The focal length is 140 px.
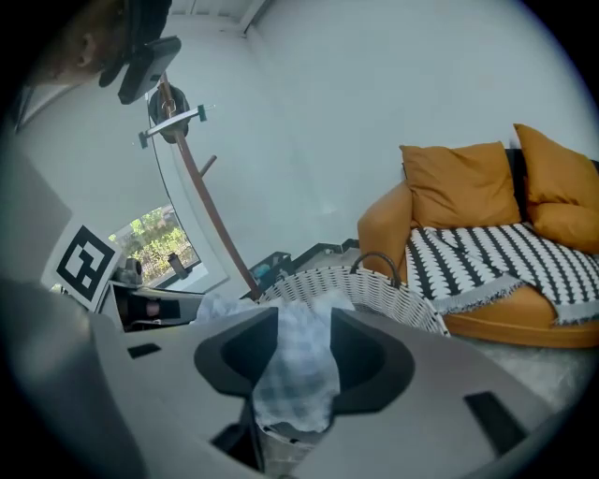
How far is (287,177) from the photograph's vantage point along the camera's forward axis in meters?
1.107

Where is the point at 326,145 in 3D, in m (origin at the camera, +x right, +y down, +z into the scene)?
(0.177, -0.690, 0.920)

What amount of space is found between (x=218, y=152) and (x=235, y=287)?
92.0cm

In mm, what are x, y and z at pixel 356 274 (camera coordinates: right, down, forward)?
(143, 93, 356)

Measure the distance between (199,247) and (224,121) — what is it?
89.0 centimetres

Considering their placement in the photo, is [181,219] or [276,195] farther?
[276,195]

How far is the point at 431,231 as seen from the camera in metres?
0.380

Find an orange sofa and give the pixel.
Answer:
(459,202)

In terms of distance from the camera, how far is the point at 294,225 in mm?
1188

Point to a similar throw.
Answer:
(496, 253)

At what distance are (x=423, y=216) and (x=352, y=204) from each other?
2.054ft

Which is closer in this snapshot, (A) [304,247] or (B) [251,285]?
(B) [251,285]

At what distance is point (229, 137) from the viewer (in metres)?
0.799

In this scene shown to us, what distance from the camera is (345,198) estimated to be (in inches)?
40.54

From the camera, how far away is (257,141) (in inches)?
36.37

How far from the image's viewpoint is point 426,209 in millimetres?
408

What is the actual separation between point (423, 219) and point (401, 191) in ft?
0.442

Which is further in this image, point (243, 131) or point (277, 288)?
point (243, 131)

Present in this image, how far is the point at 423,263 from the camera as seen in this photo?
0.311 m
